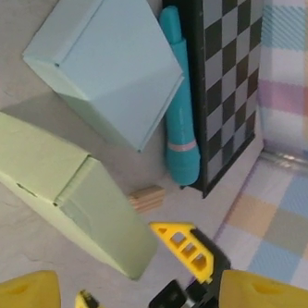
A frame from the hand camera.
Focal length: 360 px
- Lateral offset direction of the teal pen @ (178,97) relative to the TCP: left or right?
- right
- How far forward is the teal pen @ (178,97), measured from the fingertips along where the gripper points?
- 34.8 cm
